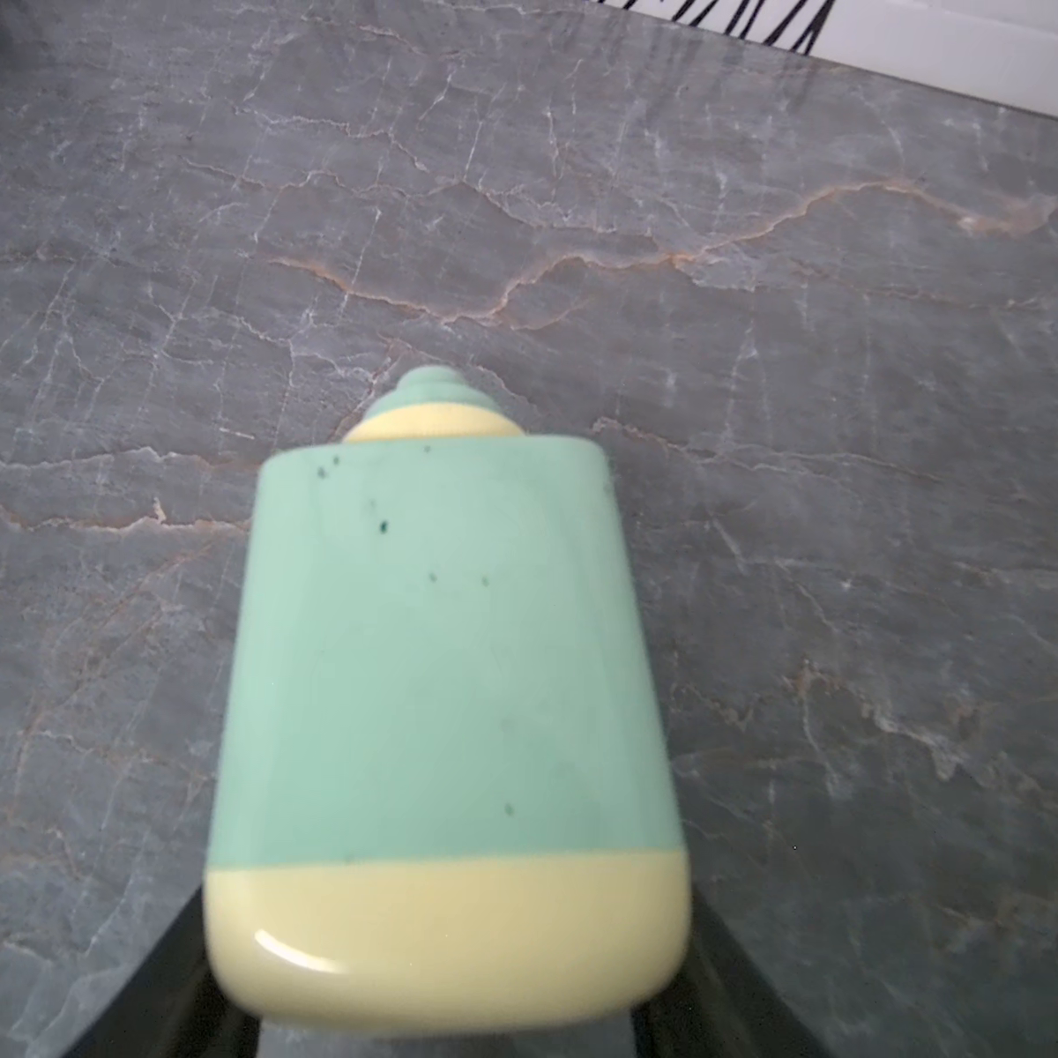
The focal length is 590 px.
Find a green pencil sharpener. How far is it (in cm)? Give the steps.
Location: (441, 660)
Edge pixels: (227, 708), (655, 692)
Size in pixels = √((655 − 227)² + (708 − 692)²) = 428 px
True size ≈ 5.0 cm
Distance from the camera = focal length × true size / size in pixels = 590 × 5.0 / 428 = 6.9 cm
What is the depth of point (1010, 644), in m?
0.144
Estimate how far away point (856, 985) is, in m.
0.120
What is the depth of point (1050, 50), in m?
0.225
